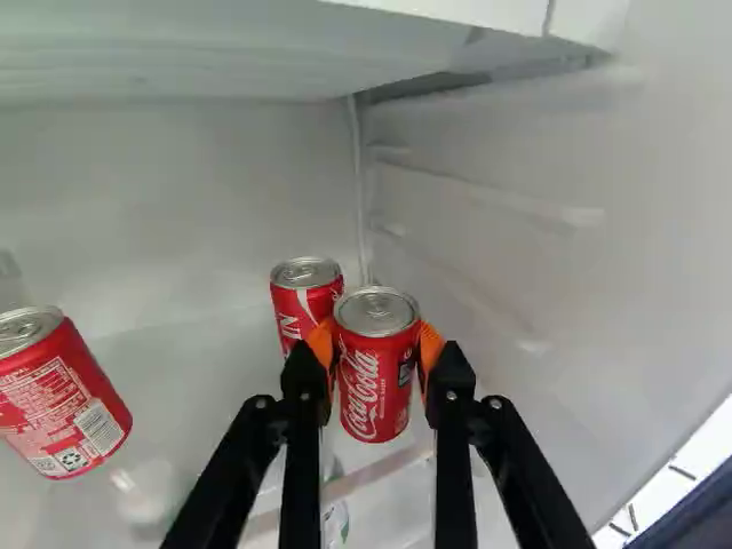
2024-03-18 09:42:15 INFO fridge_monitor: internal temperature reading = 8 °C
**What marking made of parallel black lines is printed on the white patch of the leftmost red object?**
A barcode

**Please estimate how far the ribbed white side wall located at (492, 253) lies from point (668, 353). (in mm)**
108 millimeters.

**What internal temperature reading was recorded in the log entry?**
8 °C

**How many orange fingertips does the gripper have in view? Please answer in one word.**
Two

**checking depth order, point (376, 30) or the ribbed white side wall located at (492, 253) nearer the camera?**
Point (376, 30).

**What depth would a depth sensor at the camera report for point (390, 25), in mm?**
86 millimeters.

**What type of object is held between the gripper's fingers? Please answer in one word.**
Can

